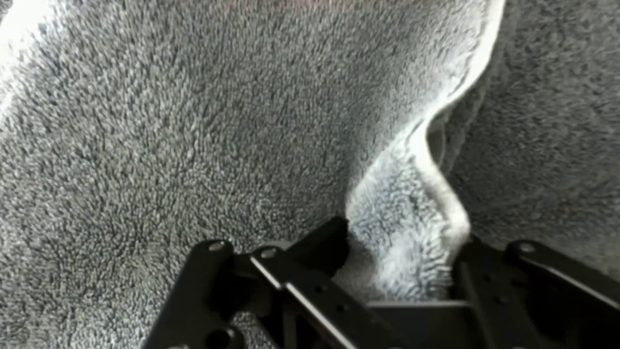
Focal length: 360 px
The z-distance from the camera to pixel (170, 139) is 7.3 in.
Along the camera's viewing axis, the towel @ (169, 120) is 7.2 in out.
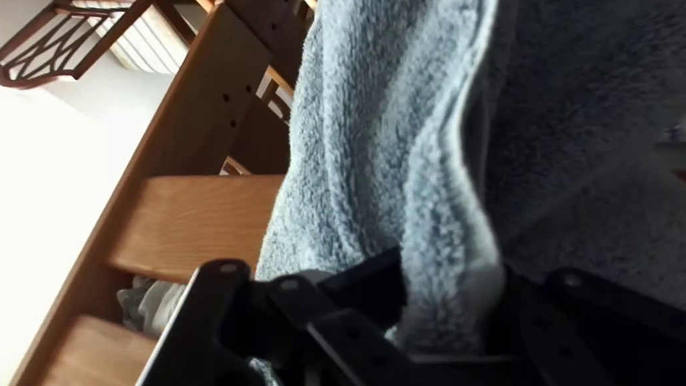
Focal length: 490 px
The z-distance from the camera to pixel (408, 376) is 3.2 in.
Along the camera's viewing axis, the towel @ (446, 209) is 4.6 in out.
